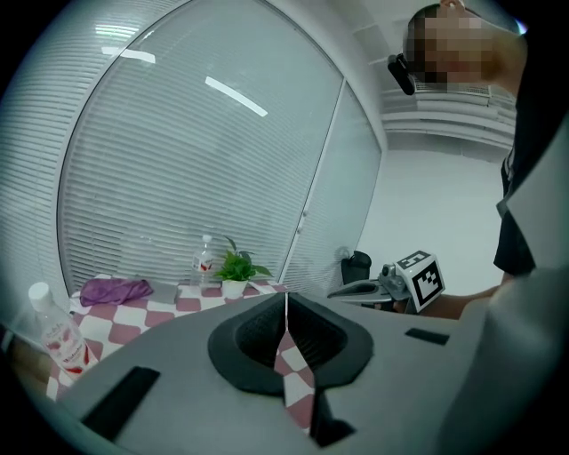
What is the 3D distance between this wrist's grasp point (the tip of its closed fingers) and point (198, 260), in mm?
431

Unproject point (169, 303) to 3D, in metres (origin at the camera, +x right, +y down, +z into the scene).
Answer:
(-0.375, 0.251, 0.319)

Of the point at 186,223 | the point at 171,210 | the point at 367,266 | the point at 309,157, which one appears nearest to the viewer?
the point at 171,210

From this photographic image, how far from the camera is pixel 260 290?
603mm

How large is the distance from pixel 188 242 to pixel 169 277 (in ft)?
0.580

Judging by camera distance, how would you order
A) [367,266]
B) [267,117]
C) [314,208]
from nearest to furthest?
[267,117]
[314,208]
[367,266]

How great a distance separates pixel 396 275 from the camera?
190 millimetres

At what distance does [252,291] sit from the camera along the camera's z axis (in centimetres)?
58.2

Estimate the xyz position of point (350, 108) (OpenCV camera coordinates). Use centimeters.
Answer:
(56.8, -102.1, 86.9)

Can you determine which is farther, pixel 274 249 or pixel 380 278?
pixel 274 249

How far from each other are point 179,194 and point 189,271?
12.48 inches

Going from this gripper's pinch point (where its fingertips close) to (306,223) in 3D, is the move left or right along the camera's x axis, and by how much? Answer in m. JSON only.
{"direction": "right", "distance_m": 0.127}

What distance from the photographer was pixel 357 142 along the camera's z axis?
1.035 meters

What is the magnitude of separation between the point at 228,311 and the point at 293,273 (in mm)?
885

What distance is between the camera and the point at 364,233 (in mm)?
1522

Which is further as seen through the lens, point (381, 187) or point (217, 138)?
point (381, 187)

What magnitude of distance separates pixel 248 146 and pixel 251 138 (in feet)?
0.127

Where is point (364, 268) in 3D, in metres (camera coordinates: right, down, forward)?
(0.944, 0.502, 1.413)

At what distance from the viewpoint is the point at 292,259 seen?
85.9 centimetres

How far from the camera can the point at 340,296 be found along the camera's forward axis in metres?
0.202

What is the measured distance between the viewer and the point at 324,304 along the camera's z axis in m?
0.077

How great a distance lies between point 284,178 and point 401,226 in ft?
4.938

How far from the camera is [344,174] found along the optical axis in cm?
100.0

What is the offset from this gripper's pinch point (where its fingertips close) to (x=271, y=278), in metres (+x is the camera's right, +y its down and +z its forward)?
(-0.089, 0.262, 0.666)

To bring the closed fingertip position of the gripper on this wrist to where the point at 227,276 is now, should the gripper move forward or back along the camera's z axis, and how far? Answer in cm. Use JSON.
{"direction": "forward", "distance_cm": 33.4}

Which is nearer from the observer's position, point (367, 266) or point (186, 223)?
point (186, 223)

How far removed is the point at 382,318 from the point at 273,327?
68mm
